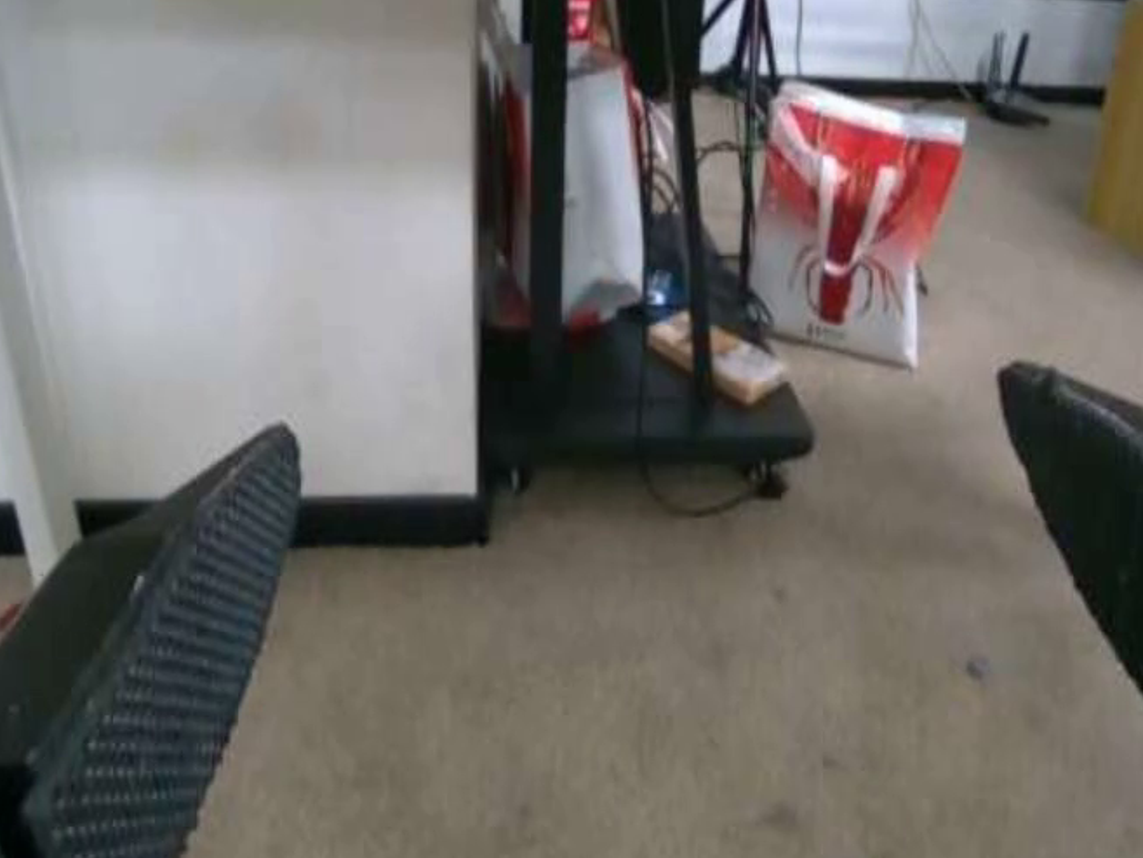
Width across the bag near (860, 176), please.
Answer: 0.26 m
